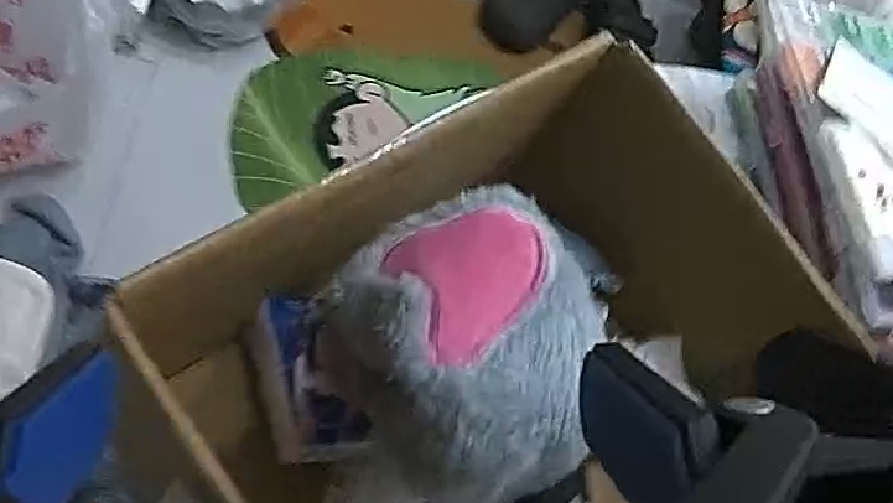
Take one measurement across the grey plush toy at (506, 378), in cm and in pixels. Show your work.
Real span ≈ 8.5 cm
Edge pixels: (394, 227), (574, 470)
Span in pixels = sqrt((574 - 394)^2 + (470 - 227)^2) = 302 px
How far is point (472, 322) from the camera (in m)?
0.226
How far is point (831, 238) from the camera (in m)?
0.371
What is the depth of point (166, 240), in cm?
110.5
